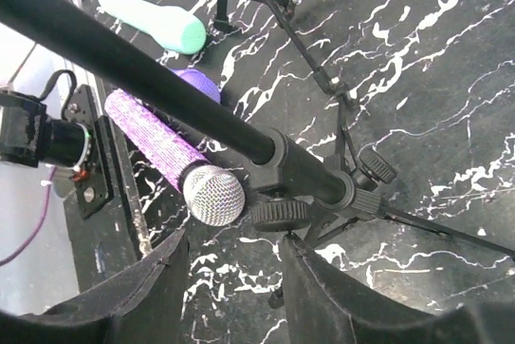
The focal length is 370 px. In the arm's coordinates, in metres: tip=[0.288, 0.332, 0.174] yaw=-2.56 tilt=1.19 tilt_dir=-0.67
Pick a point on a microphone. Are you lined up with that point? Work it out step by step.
Microphone: pixel (214, 197)
Where the gripper would land if it went straight down: (367, 255)
Error right in the picture ≈ -0.110 m
Error up in the picture ≈ 0.049 m
Picture right, in the arm's axes = (cos(yaw), sin(yaw)) = (cos(-2.56), sin(-2.56)) = (-0.836, -0.549)
Picture up, in the arm's axes = (-sin(yaw), cos(yaw)) = (0.549, -0.836)
Move = error right * picture right + error up * picture up = -0.110 * (-0.836, -0.549) + 0.049 * (0.549, -0.836) = (0.119, 0.019) m
Goal = tip + move = (0.288, 0.332) + (0.119, 0.019) = (0.407, 0.351) m
Distance to move = sqrt(0.119^2 + 0.019^2) = 0.121 m
Lined up (within 0.02 m)? 0.121 >= 0.02, so no
